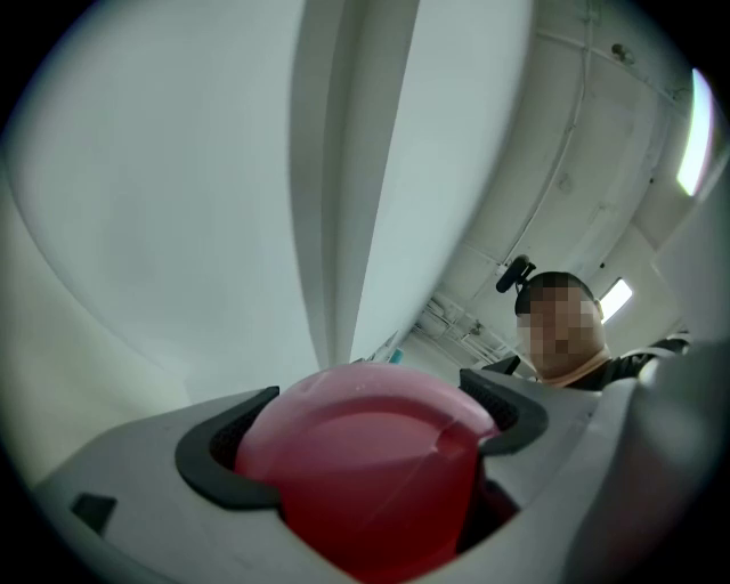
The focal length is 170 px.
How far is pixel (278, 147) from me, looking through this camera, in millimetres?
Approximately 284 mm.
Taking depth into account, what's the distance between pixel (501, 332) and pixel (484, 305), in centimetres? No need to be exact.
The distance is about 48 cm.
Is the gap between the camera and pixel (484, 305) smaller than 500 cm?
yes
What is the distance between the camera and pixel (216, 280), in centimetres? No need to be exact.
The depth is 35 cm.
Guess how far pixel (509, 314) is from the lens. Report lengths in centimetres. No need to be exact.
Maybe 188 cm.
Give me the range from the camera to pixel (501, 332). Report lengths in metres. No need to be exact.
That's 2.04 m.
